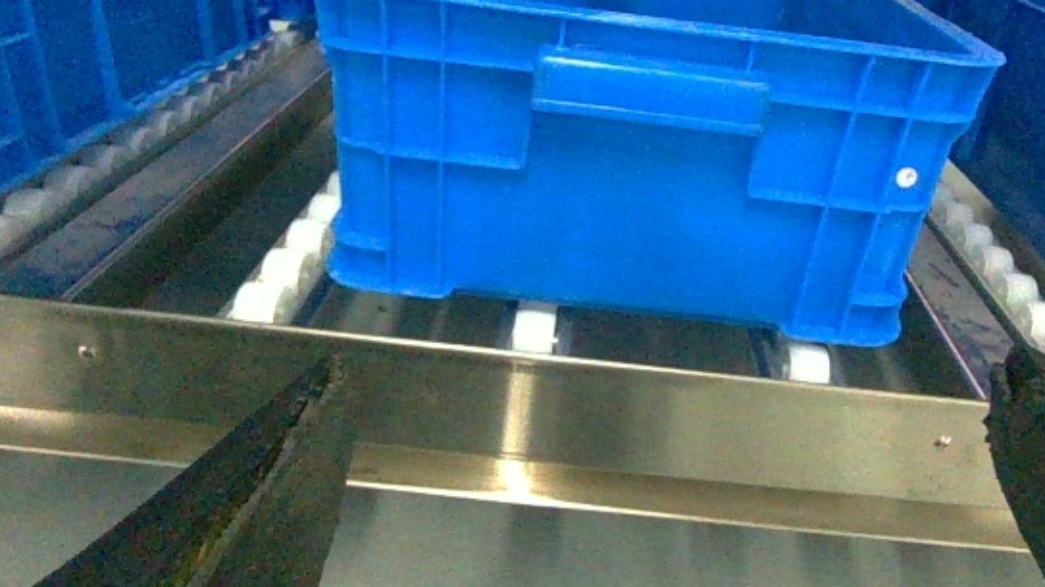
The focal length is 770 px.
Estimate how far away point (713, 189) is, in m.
0.371
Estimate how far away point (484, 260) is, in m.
0.405
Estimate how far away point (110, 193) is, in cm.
47.9
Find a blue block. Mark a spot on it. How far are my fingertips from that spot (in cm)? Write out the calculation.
Where the fingertips would meet: at (664, 396), depth: about 10.1 cm
Blue block: at (611, 108), depth: about 33.0 cm
Ahead = object depth - fingertip depth = 33.0 - 10.1 = 22.9 cm
Right of the fingertips: about -0.2 cm
Down from the fingertips: about -7.1 cm
Total distance = sqrt(ahead^2 + right^2 + down^2) = sqrt(22.9^2 + (-0.2)^2 + (-7.1)^2) = 24.0 cm
